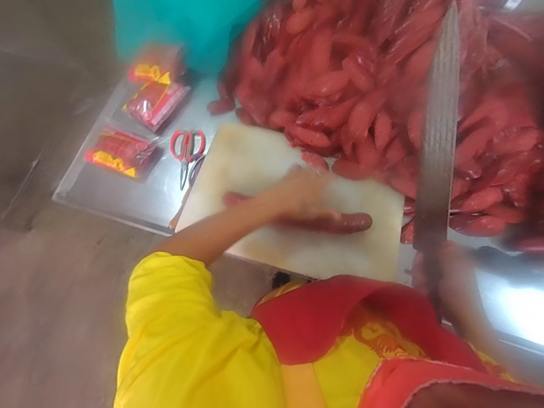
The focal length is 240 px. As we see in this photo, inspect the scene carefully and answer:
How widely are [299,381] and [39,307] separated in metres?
1.77

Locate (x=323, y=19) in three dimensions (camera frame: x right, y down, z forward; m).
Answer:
(0.105, -0.376, 0.485)

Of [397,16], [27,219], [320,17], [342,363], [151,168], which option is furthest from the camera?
[27,219]

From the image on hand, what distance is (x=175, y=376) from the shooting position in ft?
0.54

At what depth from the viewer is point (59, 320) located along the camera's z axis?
1295 mm

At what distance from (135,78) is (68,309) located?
1.39 metres

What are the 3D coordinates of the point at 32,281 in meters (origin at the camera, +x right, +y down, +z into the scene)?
(-1.343, 0.434, 1.334)

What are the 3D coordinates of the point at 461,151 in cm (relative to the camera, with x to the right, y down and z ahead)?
(39.8, -11.0, 50.1)

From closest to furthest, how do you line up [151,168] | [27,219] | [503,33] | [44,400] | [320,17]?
1. [320,17]
2. [151,168]
3. [503,33]
4. [44,400]
5. [27,219]

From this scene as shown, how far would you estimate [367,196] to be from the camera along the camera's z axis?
50.6 centimetres

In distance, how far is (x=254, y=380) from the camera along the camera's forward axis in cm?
16.7

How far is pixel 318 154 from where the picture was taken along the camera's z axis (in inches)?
20.99

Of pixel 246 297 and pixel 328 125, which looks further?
pixel 246 297

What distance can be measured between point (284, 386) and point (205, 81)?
67.6 centimetres

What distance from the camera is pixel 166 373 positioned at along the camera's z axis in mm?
167

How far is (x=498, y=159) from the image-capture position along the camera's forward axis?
1.641 ft

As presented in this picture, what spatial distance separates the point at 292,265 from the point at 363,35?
46.7cm

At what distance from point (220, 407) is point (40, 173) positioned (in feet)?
6.05

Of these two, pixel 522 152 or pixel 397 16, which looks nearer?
pixel 397 16

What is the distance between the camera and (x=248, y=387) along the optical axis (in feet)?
0.53

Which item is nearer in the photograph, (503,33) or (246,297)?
(503,33)

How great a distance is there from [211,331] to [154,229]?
0.38 metres

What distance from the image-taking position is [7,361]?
1.21 metres
